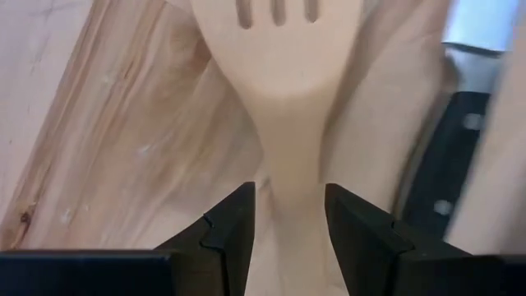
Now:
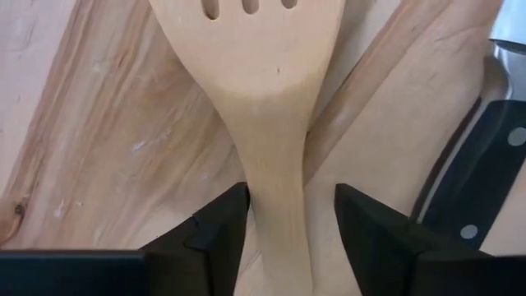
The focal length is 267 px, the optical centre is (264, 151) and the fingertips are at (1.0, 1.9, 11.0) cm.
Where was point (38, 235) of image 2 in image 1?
[43, 242]
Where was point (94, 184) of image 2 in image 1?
[101, 188]
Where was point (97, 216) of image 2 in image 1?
[101, 218]
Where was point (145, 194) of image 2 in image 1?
[150, 195]
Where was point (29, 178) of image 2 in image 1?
[36, 186]
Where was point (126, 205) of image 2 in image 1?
[131, 207]
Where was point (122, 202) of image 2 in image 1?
[127, 204]
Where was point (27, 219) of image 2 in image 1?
[33, 226]
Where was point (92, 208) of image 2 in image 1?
[99, 211]
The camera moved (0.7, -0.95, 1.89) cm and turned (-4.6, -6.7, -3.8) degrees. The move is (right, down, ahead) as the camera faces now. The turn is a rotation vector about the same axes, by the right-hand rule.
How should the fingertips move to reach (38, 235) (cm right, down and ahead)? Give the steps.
In image 1: (43, 242)
Lens distortion: small
With the camera's turn undone = (43, 242) rotated by (4.6, 6.7, 3.8) degrees = (91, 200)
Shift in x = 91 − 38 = 53 px
Pixels from centre = 91 − 264 = -173 px
Depth = (focal length × move right − pixels from centre × move ahead) / shift = (267 × 0.7 − (-173) × 1.89) / 53 = (186.9 − (-326.97)) / 53 = 513.87 / 53 = 9.7 cm
Right of the camera = (x − centre x) × depth / focal length = (38 − 264) × 9.7 / 267 = -8.2 cm
Down from the camera = (y − centre y) × depth / focal length = (235 − 151) × 9.7 / 267 = 3.1 cm
From the fingertips = (right, down, depth) − fingertips = (-8.2, 3.1, 9.7) − (1.0, 1.9, 11.0) = (-9.2, 1.2, -1.3) cm
Would closing now pinch that exact spot? no
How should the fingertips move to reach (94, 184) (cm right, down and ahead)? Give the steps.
In image 1: (101, 188)
Lens distortion: small
With the camera's turn undone = (101, 188) rotated by (4.6, 6.7, 3.8) degrees = (141, 156)
Shift in x = 141 − 94 = 47 px
Pixels from centre = 141 − 264 = -123 px
Depth = (focal length × move right − pixels from centre × move ahead) / shift = (267 × 0.7 − (-123) × 1.89) / 47 = (186.9 − (-232.47)) / 47 = 419.37 / 47 = 8.9 cm
Right of the camera = (x − centre x) × depth / focal length = (94 − 264) × 8.9 / 267 = -5.7 cm
Down from the camera = (y − centre y) × depth / focal length = (184 − 151) × 8.9 / 267 = 1.1 cm
From the fingertips = (right, down, depth) − fingertips = (-5.7, 1.1, 8.9) − (1.0, 1.9, 11.0) = (-6.7, -0.8, -2.1) cm
Would closing now pinch that exact spot? no
